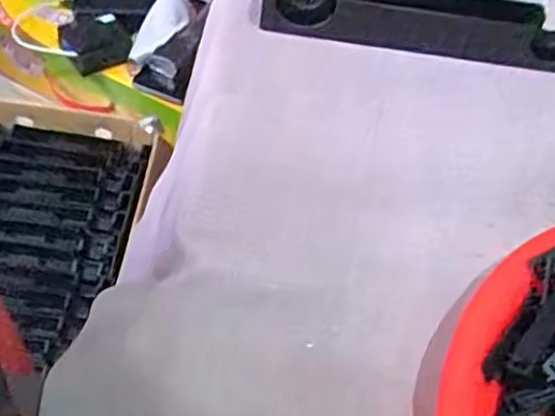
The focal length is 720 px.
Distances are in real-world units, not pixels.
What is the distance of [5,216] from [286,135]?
457 mm

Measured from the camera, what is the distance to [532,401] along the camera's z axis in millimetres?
289

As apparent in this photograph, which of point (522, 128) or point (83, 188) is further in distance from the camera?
point (83, 188)

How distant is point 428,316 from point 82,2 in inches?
34.58

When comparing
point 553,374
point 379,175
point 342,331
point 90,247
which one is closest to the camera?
point 553,374

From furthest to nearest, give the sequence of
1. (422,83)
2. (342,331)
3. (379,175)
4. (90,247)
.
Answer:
(90,247) > (422,83) > (379,175) > (342,331)

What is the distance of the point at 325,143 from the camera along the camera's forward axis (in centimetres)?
39.5

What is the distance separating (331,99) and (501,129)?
96 millimetres

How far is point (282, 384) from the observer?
0.300 metres

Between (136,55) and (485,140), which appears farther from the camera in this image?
(136,55)

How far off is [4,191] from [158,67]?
28.5cm

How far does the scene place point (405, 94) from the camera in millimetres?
419

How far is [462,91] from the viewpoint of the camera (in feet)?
1.385

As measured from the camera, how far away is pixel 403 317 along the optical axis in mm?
324

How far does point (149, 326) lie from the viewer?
0.329 meters

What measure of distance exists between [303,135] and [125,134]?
1.599ft

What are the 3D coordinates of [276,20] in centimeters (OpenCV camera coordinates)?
(-0.1, -11.0, 42.9)

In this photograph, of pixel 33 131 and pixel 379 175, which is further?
pixel 33 131

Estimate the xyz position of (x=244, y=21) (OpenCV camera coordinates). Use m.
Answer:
(-0.020, -0.113, 0.443)

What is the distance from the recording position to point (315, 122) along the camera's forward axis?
403 millimetres

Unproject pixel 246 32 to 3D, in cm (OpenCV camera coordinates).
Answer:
(-1.9, -10.6, 43.9)

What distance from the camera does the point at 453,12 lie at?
430 mm

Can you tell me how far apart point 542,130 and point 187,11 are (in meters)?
0.685
